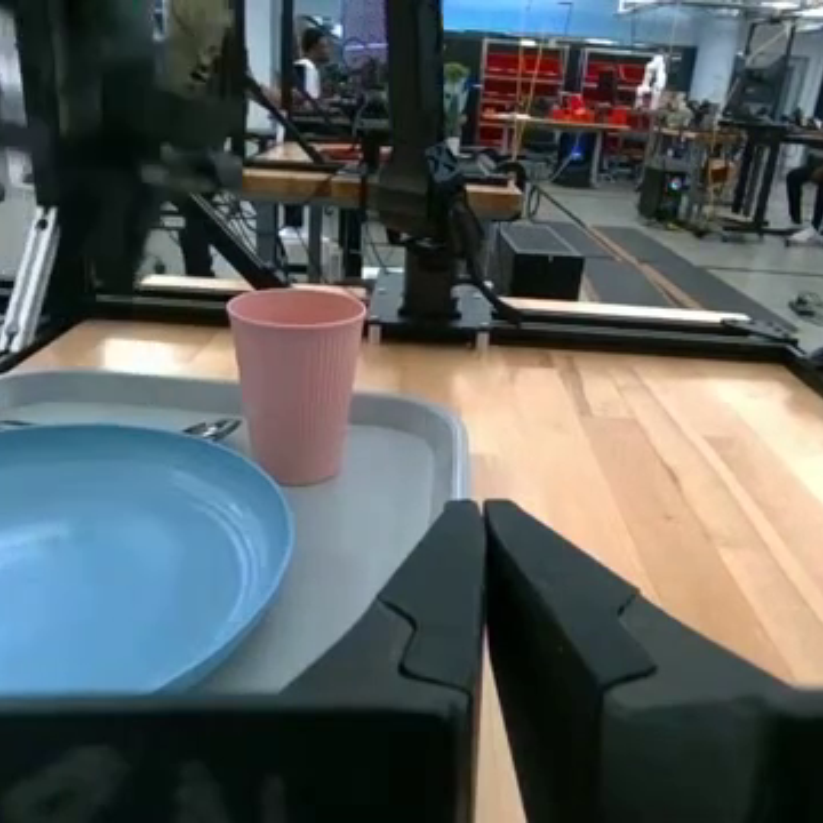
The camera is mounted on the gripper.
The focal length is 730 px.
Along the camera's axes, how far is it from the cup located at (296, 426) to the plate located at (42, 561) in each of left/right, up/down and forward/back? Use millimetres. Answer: 114mm left, then 65mm down, then 76mm back
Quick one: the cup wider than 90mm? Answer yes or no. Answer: no
